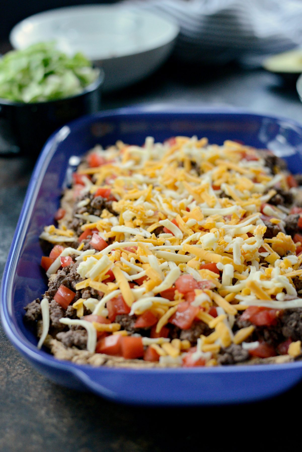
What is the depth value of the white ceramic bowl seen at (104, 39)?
around 81.6 cm
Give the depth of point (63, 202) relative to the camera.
around 52.7 cm
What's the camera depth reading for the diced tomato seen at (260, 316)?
around 38.3 cm
